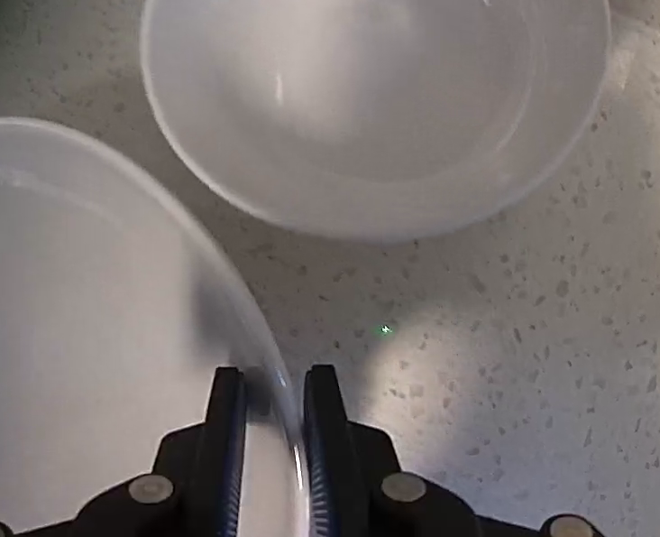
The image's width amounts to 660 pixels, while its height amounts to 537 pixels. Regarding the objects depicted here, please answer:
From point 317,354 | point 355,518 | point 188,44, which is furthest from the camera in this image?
point 317,354

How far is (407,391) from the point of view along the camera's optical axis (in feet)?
0.50

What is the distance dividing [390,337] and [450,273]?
0.02 meters

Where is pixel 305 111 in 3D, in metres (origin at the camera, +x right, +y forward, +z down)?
(-0.007, 0.164, -0.048)

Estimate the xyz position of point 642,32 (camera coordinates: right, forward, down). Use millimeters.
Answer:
(104, 147, -74)

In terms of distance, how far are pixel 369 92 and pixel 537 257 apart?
6.9 cm

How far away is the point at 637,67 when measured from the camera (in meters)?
0.15

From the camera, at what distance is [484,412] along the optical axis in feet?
0.49

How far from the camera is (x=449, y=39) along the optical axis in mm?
157

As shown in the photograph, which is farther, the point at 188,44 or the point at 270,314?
the point at 270,314

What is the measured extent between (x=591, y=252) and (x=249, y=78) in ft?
0.37

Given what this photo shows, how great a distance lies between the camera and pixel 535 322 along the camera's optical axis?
148 millimetres

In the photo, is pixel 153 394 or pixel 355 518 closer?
pixel 355 518

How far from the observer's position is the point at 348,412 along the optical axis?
157 mm

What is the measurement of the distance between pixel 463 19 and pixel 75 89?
0.14m

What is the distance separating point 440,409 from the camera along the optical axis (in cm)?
15.1

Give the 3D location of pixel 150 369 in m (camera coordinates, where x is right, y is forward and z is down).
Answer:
(-0.048, 0.143, 0.028)

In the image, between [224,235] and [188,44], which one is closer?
[188,44]

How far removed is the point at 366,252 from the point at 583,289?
0.211 feet

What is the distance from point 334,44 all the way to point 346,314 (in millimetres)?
83

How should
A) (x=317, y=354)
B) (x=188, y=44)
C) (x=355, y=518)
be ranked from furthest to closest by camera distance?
(x=317, y=354), (x=188, y=44), (x=355, y=518)

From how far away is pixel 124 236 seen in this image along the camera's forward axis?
0.457 feet

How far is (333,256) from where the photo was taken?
16.0 centimetres
